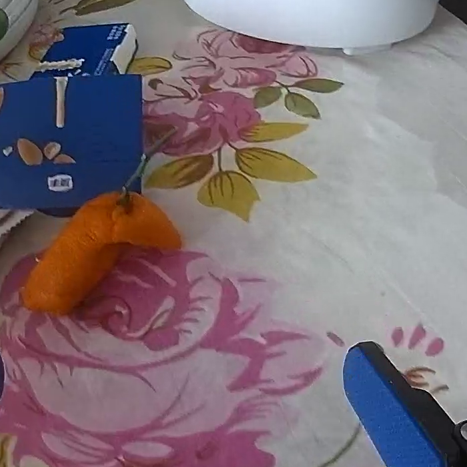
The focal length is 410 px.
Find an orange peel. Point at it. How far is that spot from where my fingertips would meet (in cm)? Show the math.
Where the fingertips would meet: at (178, 342), depth ≈ 12.9 cm
Orange peel: at (99, 251), depth ≈ 17.6 cm
Ahead = object depth - fingertip depth = 17.6 - 12.9 = 4.7 cm
Right of the fingertips ≈ -3.4 cm
Down from the fingertips ≈ -2.7 cm
Distance = √(ahead² + right² + down²) = √(4.7² + (-3.4)² + (-2.7)²) = 6.4 cm
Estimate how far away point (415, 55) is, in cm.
23.4
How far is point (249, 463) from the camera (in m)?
0.143
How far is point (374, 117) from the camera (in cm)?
21.5
